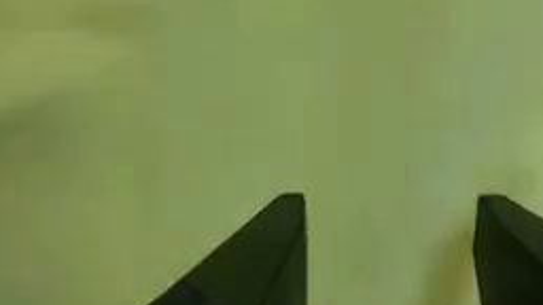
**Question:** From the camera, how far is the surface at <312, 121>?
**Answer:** The surface at <312, 121> lies at roughly 157 mm from the camera.

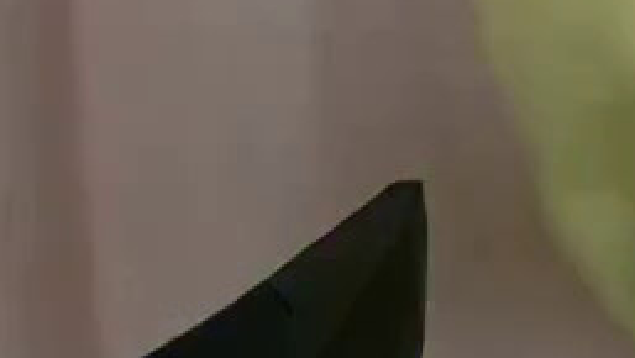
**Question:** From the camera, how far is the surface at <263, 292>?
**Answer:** The surface at <263, 292> lies at roughly 77 mm from the camera.

